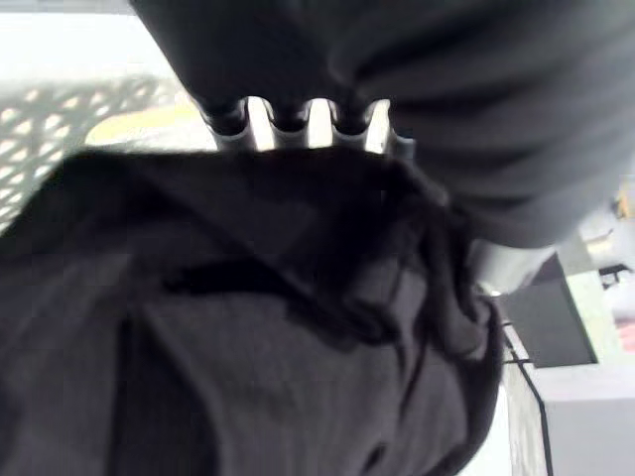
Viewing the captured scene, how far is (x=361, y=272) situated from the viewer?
70 millimetres

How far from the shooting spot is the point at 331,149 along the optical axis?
0.283ft

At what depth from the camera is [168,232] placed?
0.08 m

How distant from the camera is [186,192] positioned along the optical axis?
0.08 metres

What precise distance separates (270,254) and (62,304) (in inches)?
1.78

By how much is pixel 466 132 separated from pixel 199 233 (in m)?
0.07

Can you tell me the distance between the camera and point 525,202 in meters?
0.06

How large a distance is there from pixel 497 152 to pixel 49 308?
9.4 cm

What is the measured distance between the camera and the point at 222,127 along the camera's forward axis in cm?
9.4

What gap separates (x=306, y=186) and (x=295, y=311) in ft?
0.11

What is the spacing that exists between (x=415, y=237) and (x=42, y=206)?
0.09 m

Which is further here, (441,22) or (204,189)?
(204,189)

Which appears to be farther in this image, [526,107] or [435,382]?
[435,382]

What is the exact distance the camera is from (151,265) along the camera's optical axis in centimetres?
7.3

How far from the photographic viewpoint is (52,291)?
0.212 ft

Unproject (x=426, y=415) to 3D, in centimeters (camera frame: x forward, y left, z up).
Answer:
(6.7, -2.2, -3.7)

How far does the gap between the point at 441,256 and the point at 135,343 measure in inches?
2.78

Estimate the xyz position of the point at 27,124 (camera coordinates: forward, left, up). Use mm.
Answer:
(170, 170, 69)

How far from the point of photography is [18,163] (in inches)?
6.69

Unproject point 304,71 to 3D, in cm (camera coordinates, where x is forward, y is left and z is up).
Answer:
(5.7, 0.4, 3.3)

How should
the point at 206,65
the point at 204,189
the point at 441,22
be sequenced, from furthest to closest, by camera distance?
the point at 204,189
the point at 206,65
the point at 441,22

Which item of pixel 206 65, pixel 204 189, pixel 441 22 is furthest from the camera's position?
pixel 204 189
